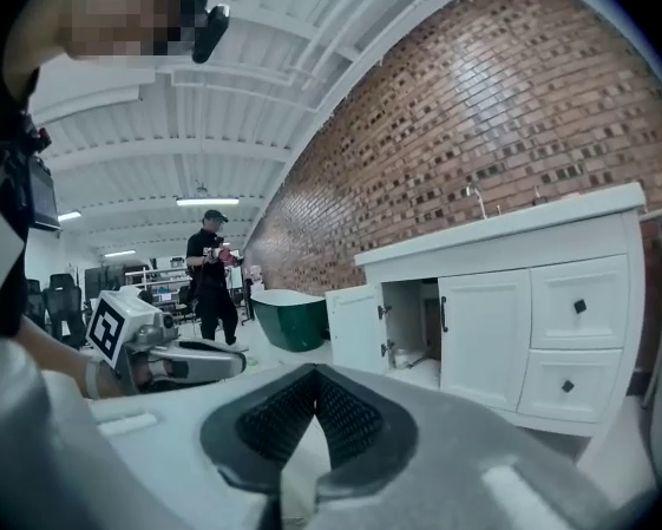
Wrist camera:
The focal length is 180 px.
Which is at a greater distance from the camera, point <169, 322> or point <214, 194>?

point <214, 194>

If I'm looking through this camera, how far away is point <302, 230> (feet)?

7.8

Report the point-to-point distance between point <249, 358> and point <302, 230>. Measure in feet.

5.5

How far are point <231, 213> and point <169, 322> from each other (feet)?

17.5

